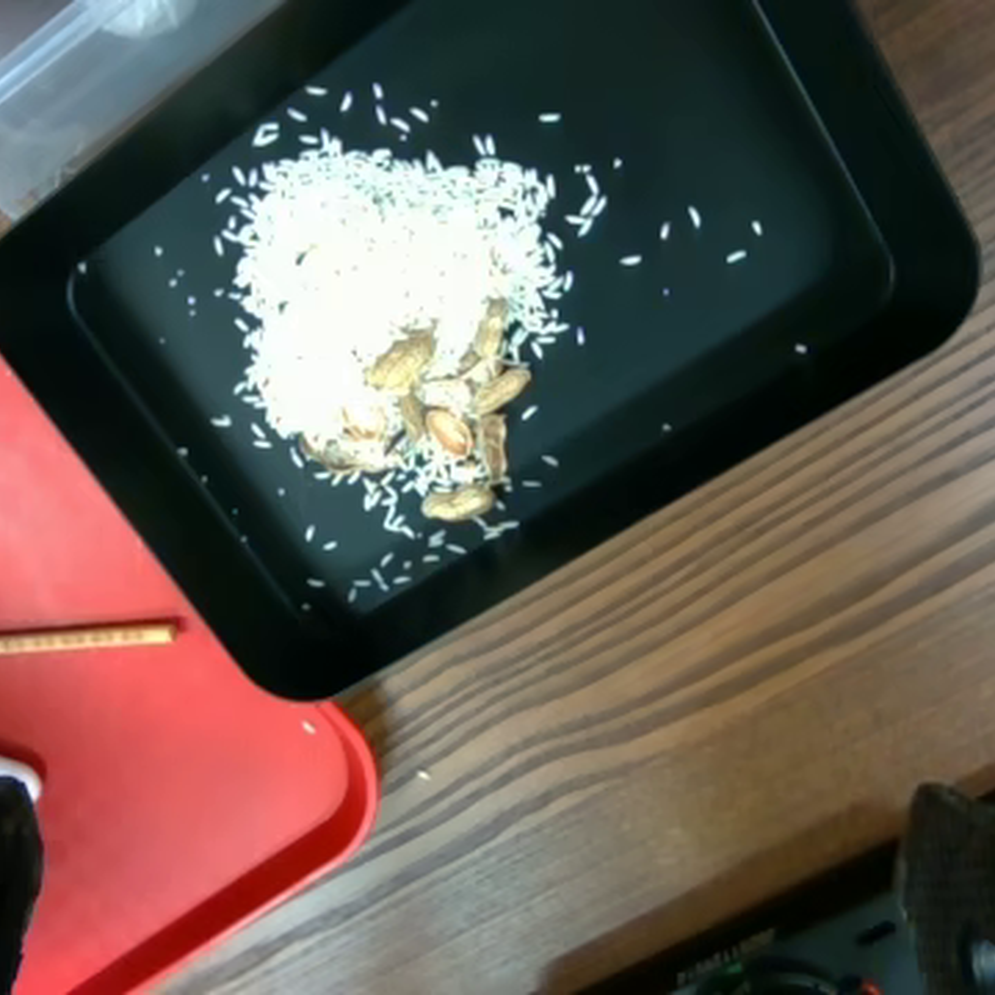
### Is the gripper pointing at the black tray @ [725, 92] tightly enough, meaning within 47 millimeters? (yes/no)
No.

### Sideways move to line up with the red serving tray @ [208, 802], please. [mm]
Should be 111 millimeters to the left.

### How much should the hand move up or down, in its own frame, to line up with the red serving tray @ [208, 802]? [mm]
Go 205 millimeters down.

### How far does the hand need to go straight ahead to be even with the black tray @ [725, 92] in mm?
Around 240 millimeters forward.

